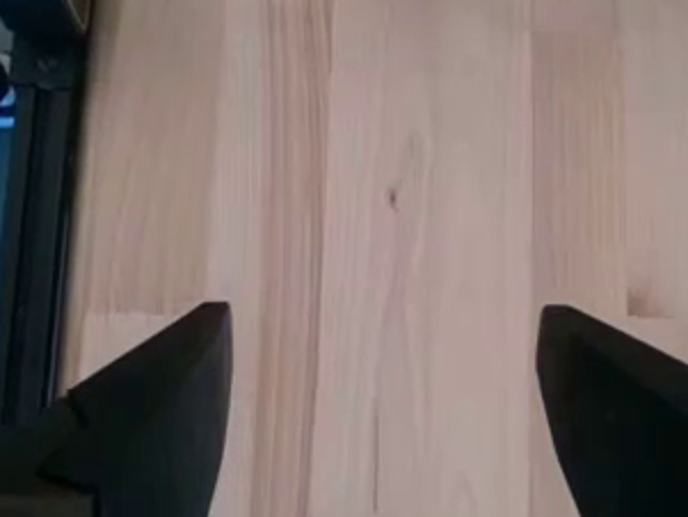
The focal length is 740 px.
is pixel column 426, row 410 further away than 73 cm from cam
(Y/N)
Answer: N.
how far between pixel column 316, row 371 and pixel column 302, row 99
(Unit: centimeters) Digits only.
Answer: 11.3
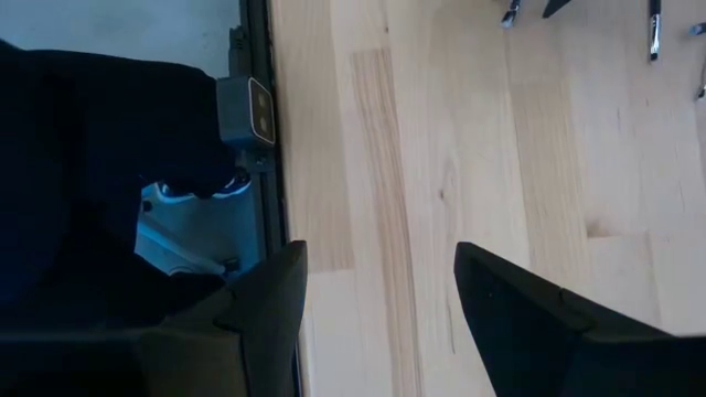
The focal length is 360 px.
is pixel column 556, row 159 further away than 20 cm from cam
(Y/N)
Answer: Y.
how far between pixel column 311, row 235 and pixel column 430, row 330
(Unit: centimeters) Digits only.
Answer: 12.3
